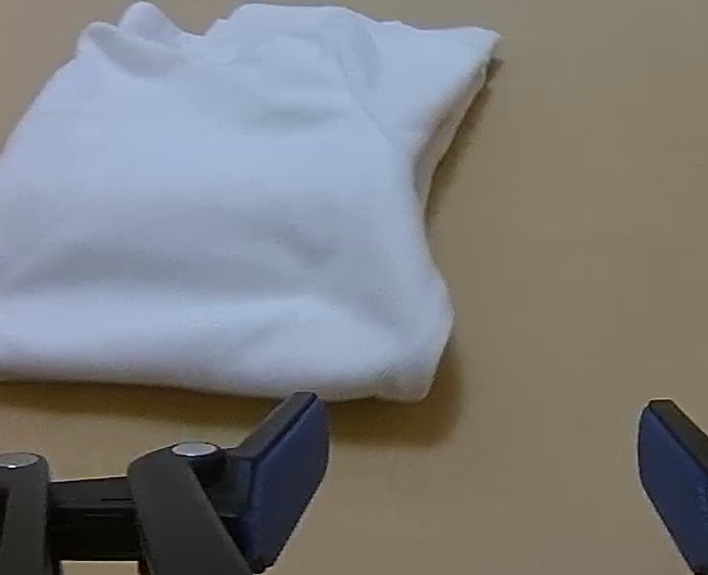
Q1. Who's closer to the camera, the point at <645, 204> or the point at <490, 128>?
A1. The point at <645, 204>.

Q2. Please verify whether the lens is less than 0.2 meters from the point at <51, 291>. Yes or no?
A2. No.

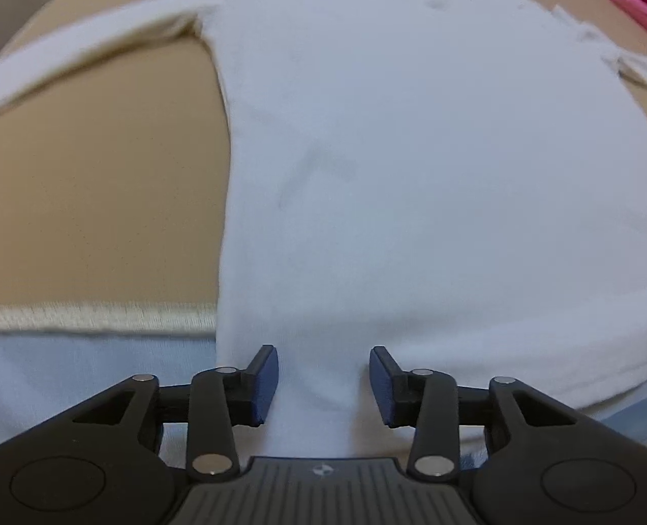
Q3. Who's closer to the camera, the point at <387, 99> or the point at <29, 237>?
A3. The point at <29, 237>.

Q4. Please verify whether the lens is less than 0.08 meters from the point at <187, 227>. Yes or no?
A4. No.

